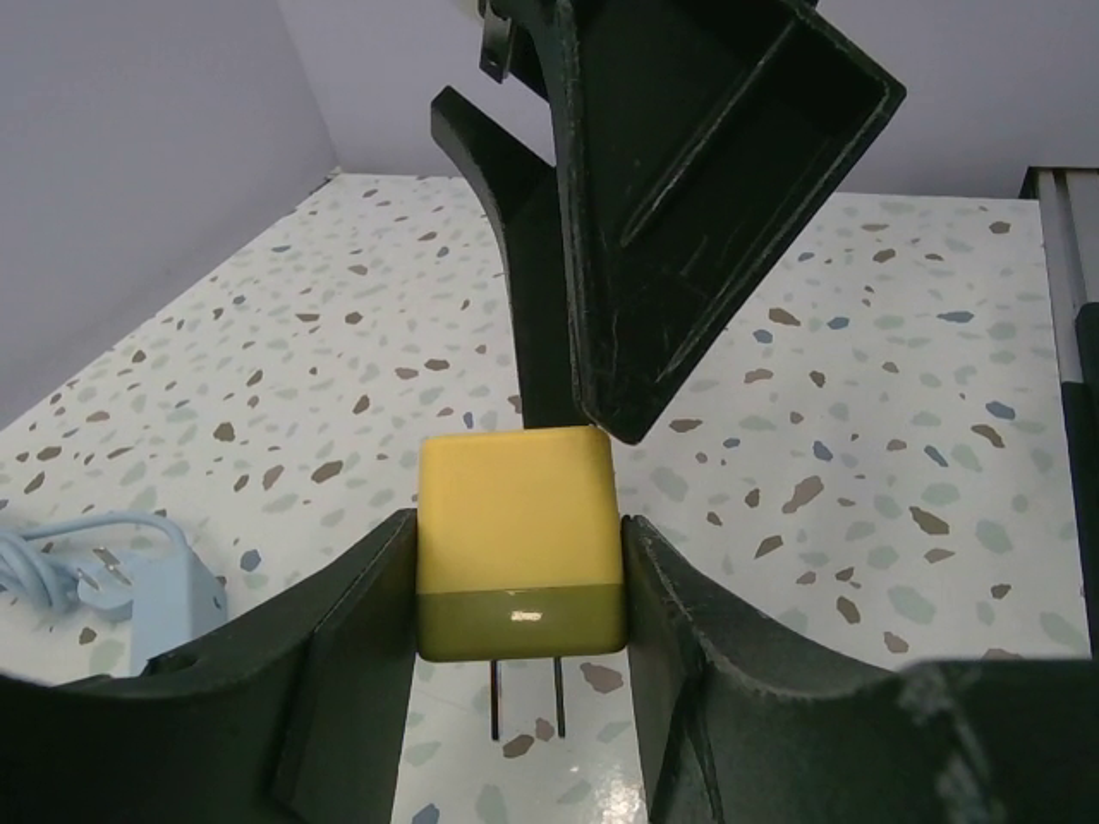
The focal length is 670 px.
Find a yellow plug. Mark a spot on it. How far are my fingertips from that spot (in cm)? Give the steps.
Where the fingertips would meet: pixel (523, 528), depth ≈ 14.8 cm
Yellow plug: pixel (519, 515), depth ≈ 13.0 cm
Ahead = object depth − fingertip depth = 13.0 − 14.8 = -1.8 cm
Right of the fingertips ≈ 0.0 cm
Down from the fingertips ≈ -0.5 cm
Total distance = √(ahead² + right² + down²) = √((-1.8)² + 0.0² + (-0.5)²) = 1.9 cm
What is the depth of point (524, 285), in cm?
19.7
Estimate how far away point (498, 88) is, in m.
0.678
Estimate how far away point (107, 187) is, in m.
0.583
